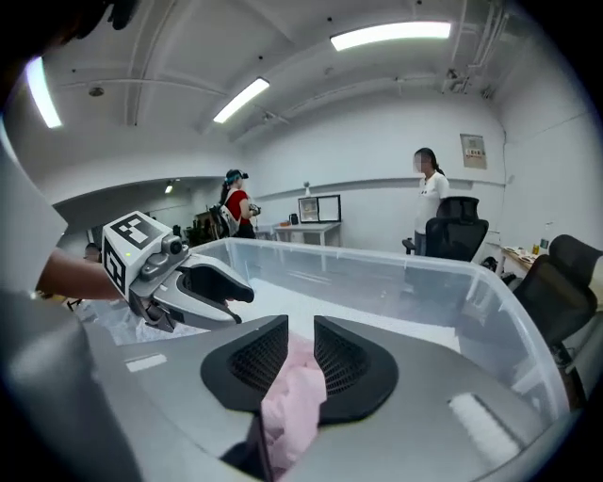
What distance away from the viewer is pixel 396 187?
200.8cm

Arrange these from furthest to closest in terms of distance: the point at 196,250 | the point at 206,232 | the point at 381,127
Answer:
the point at 206,232
the point at 381,127
the point at 196,250

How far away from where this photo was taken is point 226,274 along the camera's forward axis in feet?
0.541

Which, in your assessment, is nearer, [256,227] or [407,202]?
[407,202]

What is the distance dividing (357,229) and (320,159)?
59.70 inches

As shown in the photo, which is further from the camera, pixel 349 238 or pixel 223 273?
pixel 349 238

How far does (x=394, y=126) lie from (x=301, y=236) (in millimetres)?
2834

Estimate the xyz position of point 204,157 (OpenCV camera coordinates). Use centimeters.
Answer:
(-222.8, -200.9, 261.0)

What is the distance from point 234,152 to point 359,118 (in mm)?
3079

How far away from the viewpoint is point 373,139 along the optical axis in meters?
1.870

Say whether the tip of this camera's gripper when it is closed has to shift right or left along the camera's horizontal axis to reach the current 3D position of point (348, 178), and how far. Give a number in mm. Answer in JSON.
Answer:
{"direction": "right", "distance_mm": 839}

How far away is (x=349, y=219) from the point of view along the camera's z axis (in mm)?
2651

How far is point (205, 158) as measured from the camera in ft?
8.640

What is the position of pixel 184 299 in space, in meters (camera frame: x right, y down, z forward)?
(-0.111, 0.052, 0.107)

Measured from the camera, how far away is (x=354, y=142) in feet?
6.697

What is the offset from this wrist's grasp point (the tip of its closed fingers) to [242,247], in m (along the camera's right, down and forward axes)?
(-0.167, -0.046, 0.296)

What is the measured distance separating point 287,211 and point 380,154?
2.247m

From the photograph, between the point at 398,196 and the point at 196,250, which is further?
the point at 398,196

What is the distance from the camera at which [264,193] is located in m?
3.497

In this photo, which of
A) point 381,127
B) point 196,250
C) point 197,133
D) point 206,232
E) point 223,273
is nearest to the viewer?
point 223,273

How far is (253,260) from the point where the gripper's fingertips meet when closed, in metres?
0.310

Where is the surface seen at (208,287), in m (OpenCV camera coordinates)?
(-0.127, 0.059, 0.171)

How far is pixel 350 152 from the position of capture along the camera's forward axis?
214.8 cm

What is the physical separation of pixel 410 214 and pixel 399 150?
1.053m

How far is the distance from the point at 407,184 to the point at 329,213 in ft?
4.554

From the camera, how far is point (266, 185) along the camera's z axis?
11.137ft
